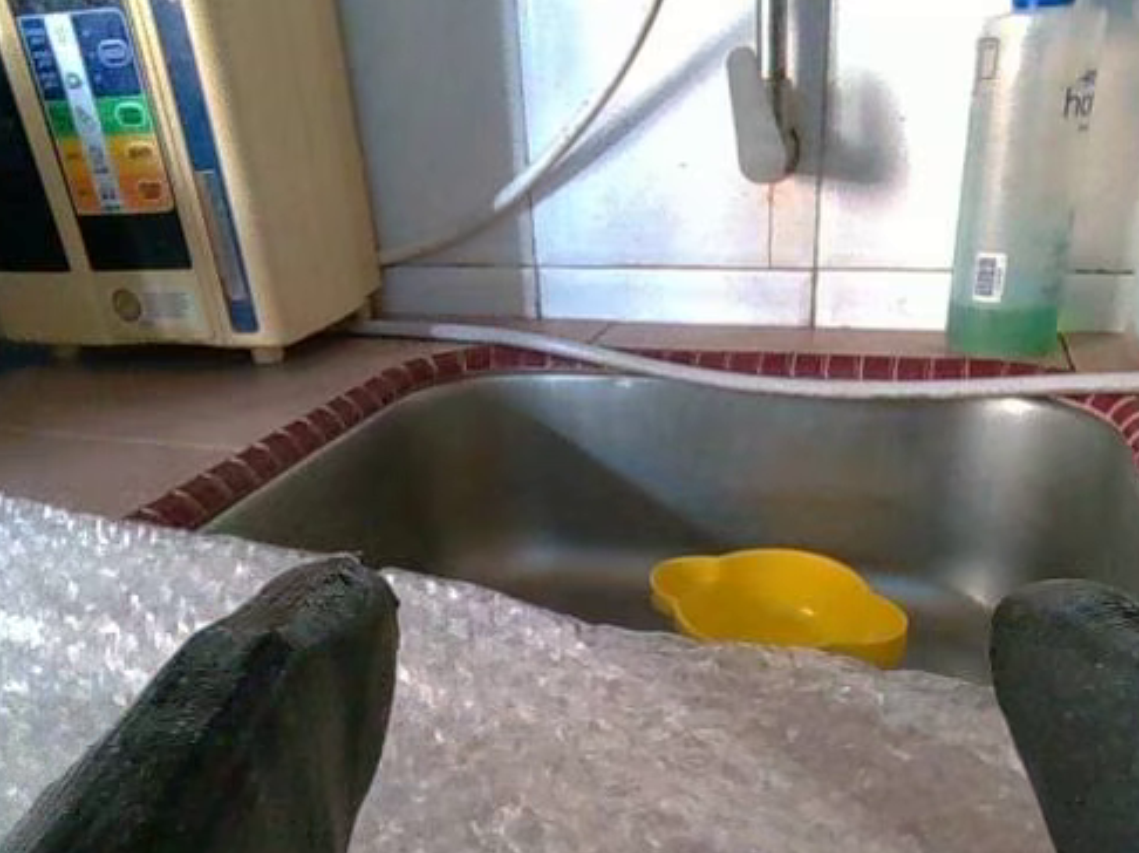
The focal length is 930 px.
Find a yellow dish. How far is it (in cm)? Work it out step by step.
Position in the image: (776, 603)
Opposite edges: (649, 580), (906, 618)
Apparent span = √((906 − 649)² + (618 − 580)²) = 260 px
True span ≈ 14.2 cm
Distance = focal length × true span / apparent span = 930 × 14.2 / 260 = 50.8 cm
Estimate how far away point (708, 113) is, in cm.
58.2
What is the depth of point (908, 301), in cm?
59.6
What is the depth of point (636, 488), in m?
0.60
